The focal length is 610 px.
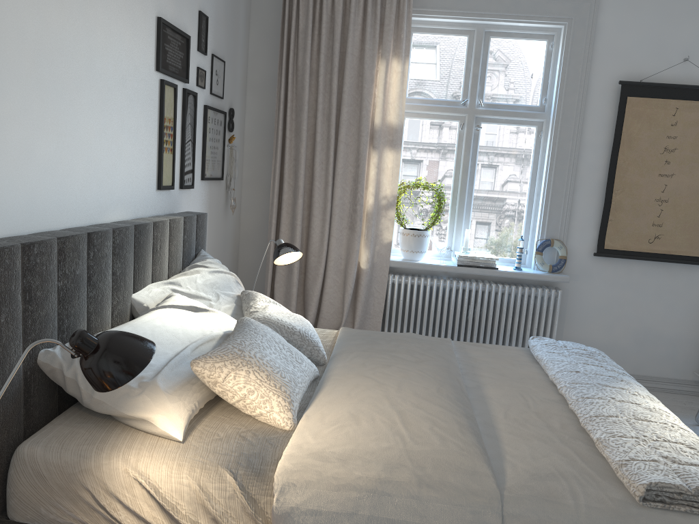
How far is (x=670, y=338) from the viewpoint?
4122 mm

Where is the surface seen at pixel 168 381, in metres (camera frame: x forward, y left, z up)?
(1.79, 0.54, -0.32)

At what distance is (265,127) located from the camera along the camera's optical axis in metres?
4.18

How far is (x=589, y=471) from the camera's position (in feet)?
5.47

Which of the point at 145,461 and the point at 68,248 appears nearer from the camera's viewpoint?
the point at 145,461

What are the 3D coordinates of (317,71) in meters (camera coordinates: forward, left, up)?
(3.91, 0.20, 1.30)

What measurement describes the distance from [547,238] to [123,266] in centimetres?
287

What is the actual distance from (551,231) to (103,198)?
9.48 ft

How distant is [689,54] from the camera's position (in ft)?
12.6

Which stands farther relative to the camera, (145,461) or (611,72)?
(611,72)

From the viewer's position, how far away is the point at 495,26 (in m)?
4.00

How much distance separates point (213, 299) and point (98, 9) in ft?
3.95

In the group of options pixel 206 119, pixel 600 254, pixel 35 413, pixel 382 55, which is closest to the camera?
pixel 35 413

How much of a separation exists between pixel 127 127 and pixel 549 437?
199cm

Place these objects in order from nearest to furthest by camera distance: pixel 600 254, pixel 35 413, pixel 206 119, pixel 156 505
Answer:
1. pixel 156 505
2. pixel 35 413
3. pixel 206 119
4. pixel 600 254

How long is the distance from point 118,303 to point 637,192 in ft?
10.9

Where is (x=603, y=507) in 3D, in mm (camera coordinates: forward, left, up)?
(1503, -631, -582)

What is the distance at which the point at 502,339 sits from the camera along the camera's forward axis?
4097 millimetres

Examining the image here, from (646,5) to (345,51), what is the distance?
6.31 ft

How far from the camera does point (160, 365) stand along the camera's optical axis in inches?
73.6

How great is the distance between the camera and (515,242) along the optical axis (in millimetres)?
4251

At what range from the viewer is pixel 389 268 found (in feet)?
13.9
